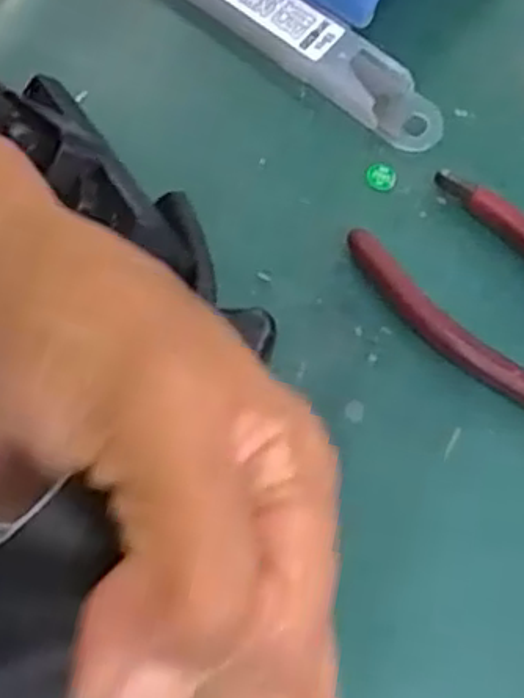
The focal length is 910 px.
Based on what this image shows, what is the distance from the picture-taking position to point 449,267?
309 mm

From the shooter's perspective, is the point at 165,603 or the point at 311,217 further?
the point at 311,217

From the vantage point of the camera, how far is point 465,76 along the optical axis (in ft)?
1.079

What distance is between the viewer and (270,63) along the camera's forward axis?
32.4 centimetres

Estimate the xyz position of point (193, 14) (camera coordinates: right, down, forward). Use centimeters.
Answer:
(-2.5, -12.7, 33.2)

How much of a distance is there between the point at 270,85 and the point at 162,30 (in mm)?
51

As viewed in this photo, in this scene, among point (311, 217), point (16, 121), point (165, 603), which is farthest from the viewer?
point (311, 217)

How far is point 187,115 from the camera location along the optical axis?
0.333 meters

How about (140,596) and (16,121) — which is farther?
(16,121)

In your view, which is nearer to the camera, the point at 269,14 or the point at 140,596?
the point at 140,596

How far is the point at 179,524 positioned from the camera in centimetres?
13.6

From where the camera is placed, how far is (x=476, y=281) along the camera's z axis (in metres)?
0.308

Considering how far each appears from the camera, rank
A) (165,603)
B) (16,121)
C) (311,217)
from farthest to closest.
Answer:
1. (311,217)
2. (16,121)
3. (165,603)

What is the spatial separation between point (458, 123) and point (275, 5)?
0.258 feet

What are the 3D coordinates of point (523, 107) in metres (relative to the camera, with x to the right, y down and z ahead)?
(0.094, -0.087, 0.328)

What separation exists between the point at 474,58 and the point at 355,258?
95 mm

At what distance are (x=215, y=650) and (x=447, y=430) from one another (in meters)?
0.166

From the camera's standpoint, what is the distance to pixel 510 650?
278 millimetres

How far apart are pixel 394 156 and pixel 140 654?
8.77 inches

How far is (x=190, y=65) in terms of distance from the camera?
33.4 cm

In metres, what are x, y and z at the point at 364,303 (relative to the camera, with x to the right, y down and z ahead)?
(0.033, -0.016, 0.301)

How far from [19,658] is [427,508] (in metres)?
0.158

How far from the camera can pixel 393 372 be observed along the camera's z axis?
0.294 metres
